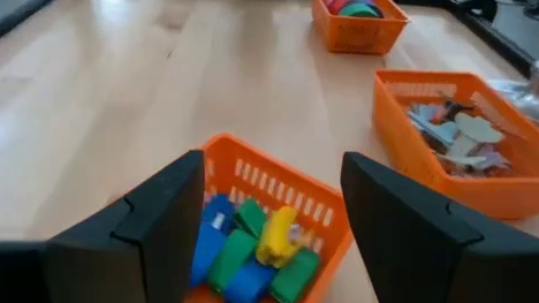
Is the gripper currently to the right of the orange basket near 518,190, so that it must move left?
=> Nope.
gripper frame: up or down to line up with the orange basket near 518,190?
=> down
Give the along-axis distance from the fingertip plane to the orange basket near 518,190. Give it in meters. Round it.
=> 0.12
